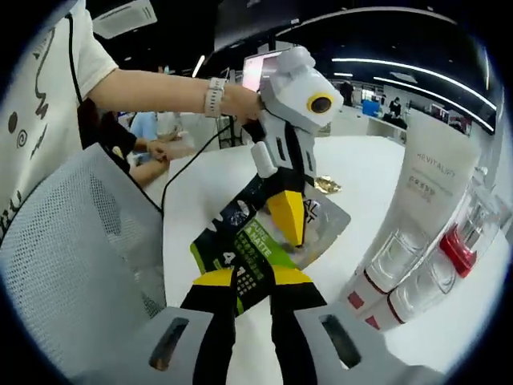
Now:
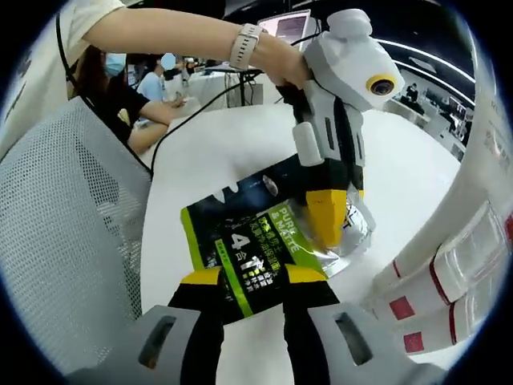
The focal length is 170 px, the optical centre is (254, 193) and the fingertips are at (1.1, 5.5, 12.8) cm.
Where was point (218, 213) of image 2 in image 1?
[212, 239]
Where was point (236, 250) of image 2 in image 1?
[227, 265]
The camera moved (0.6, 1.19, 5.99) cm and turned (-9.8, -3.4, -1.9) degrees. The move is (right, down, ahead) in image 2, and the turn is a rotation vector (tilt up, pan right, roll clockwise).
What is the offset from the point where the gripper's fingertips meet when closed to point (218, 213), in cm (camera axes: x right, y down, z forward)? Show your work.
Match in image 1: (212, 239)
Lens distortion: small
Corrected for the turn = (212, 239) rotated by (9.8, 3.4, 1.9) degrees = (223, 207)
Parallax in y = 207 − 213 = -6 px, too small to triangulate
Depth ≈ 16.0 cm
Right of the camera = (x − centre x) × depth / focal length = (218 − 254) × 16.0 / 170 = -3.4 cm
Down from the camera = (y − centre y) × depth / focal length = (213 − 193) × 16.0 / 170 = 1.9 cm
Offset = (right, down, depth) − fingertips = (-3.4, 1.9, 16.0) − (1.1, 5.5, 12.8) = (-4.5, -3.6, 3.2) cm
If I closed now, would that point be between the fingertips? no
